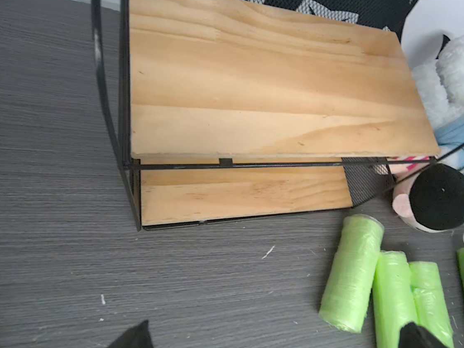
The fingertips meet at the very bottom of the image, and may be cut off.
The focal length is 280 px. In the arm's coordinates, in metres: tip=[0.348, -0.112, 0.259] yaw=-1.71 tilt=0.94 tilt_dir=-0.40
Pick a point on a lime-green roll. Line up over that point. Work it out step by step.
Lime-green roll: at (426, 284)
Going straight down, the gripper lands at: (196, 329)
Offset right in the picture ≈ 0.295 m
Offset up in the picture ≈ 0.049 m
Picture right, in the arm's axes = (cos(yaw), sin(yaw)) = (cos(-1.71), sin(-1.71)) = (-0.139, -0.990)
Picture up, in the arm's axes = (-sin(yaw), cos(yaw)) = (0.990, -0.139)
Move = offset right × picture right + offset up × picture up = 0.295 × (-0.139, -0.990) + 0.049 × (0.990, -0.139) = (0.008, -0.299) m
Goal = tip + move = (0.348, -0.112) + (0.008, -0.299) = (0.356, -0.411) m
Distance to move = √(0.008² + (-0.299)²) = 0.299 m
Lined up before the move (within 0.02 m)? 0.299 ≥ 0.02, so no
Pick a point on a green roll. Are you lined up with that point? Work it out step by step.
Green roll: at (347, 293)
Going straight down, the gripper lands at: (196, 329)
Offset right in the picture ≈ 0.171 m
Offset up in the picture ≈ 0.036 m
Picture right, in the arm's axes = (cos(yaw), sin(yaw)) = (cos(-1.71), sin(-1.71)) = (-0.139, -0.990)
Picture up, in the arm's axes = (-sin(yaw), cos(yaw)) = (0.990, -0.139)
Move = offset right × picture right + offset up × picture up = 0.171 × (-0.139, -0.990) + 0.036 × (0.990, -0.139) = (0.012, -0.174) m
Goal = tip + move = (0.348, -0.112) + (0.012, -0.174) = (0.360, -0.286) m
Distance to move = √(0.012² + (-0.174)²) = 0.174 m
Lined up (within 0.02 m)? 0.174 ≥ 0.02, so no
